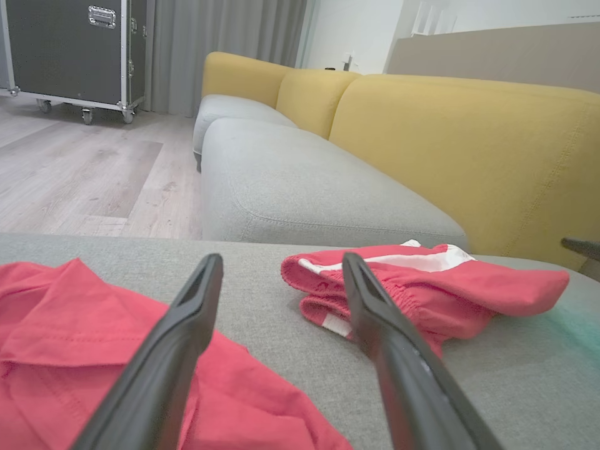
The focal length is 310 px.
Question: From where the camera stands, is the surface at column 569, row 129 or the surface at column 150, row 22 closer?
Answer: The closer one is the surface at column 569, row 129.

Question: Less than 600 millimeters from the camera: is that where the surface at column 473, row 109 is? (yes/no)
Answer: No

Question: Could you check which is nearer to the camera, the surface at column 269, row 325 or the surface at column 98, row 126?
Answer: The surface at column 269, row 325, it seems.

